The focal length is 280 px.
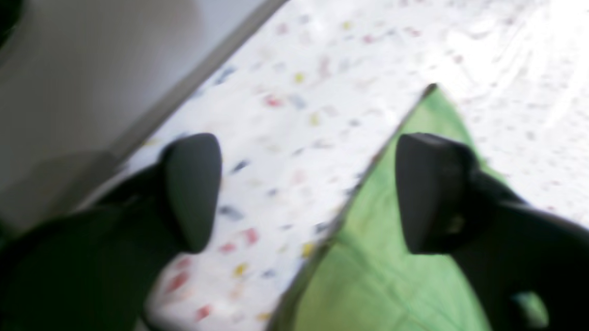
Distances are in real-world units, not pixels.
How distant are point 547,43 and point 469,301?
37.3 centimetres

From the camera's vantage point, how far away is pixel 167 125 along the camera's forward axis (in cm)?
19.9

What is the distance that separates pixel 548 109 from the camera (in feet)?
1.188

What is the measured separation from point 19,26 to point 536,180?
519 mm

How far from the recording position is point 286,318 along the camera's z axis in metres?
0.220

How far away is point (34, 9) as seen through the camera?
182mm

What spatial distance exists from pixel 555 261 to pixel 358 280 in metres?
0.211

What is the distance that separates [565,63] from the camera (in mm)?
387

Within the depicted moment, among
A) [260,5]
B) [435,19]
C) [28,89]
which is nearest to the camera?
[28,89]

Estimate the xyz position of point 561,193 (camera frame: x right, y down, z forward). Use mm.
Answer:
(373, 40, 364)

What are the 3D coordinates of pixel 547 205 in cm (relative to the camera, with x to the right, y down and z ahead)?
(33.9, 5.4, 35.0)

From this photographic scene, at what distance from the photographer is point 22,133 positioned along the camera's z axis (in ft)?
0.573

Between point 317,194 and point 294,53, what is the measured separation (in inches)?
4.75

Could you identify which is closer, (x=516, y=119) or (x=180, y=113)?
(x=180, y=113)

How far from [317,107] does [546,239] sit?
0.672ft

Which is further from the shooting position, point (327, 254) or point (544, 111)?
point (544, 111)

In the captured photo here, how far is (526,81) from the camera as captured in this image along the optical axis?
347 millimetres

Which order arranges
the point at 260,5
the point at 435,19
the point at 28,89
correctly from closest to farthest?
the point at 28,89, the point at 260,5, the point at 435,19

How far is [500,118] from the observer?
0.323 metres

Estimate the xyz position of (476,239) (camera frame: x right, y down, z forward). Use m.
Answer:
(0.047, 0.019, 0.069)

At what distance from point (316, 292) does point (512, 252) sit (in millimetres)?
195

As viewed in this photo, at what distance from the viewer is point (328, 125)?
247mm

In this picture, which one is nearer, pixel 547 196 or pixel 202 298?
pixel 202 298
